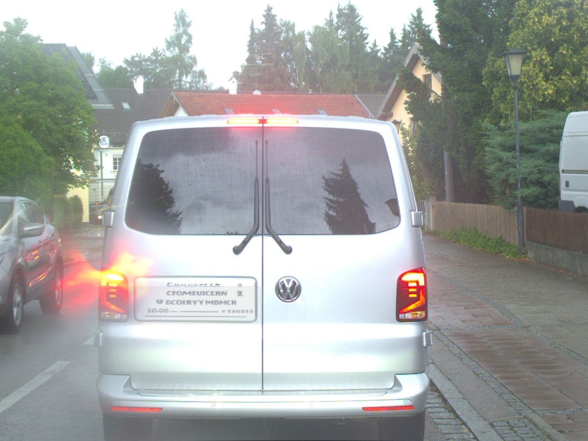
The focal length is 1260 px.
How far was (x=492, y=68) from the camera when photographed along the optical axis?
3162cm

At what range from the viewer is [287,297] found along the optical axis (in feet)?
21.3

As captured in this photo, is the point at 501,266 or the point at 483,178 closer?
the point at 501,266

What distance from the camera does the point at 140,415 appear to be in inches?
259

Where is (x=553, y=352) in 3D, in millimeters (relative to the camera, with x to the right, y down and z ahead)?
(2464, 1245, 11970)

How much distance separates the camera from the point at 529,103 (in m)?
27.6

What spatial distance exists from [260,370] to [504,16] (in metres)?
26.8

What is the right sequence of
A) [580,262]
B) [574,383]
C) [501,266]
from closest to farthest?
[574,383] < [580,262] < [501,266]

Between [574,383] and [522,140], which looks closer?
[574,383]

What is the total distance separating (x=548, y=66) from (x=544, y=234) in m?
4.59

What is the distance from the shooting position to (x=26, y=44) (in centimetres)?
5211

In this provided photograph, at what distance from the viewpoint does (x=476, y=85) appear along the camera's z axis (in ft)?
105

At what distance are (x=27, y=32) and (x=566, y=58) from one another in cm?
3061

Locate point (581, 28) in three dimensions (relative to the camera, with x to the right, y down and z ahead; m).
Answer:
(6.43, -4.25, 28.15)

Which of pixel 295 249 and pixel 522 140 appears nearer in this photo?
pixel 295 249

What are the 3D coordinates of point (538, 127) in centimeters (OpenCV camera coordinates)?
(512, -193, 2634)

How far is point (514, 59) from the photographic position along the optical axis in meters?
29.4

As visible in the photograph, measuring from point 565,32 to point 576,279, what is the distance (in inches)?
354

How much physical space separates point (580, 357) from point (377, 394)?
5684mm

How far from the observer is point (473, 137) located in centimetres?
3232

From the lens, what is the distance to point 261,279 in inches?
258

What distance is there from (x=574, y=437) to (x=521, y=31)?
2397cm

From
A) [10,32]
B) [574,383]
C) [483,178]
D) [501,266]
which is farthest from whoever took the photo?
[10,32]
